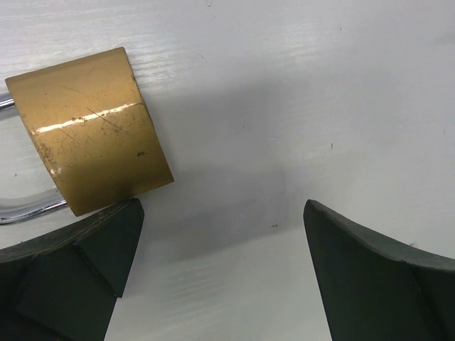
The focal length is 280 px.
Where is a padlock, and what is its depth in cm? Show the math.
Pixel: (82, 109)
Edge pixels: (50, 67), (89, 211)
Span in the image = √((89 - 50)² + (211 - 67)²) = 149 px
Real span ≈ 6.4 cm
Depth = focal length × real span / span in the image = 280 × 6.4 / 149 = 12.0 cm
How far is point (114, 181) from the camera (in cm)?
12.6
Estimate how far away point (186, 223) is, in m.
0.162
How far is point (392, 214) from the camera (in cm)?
20.2
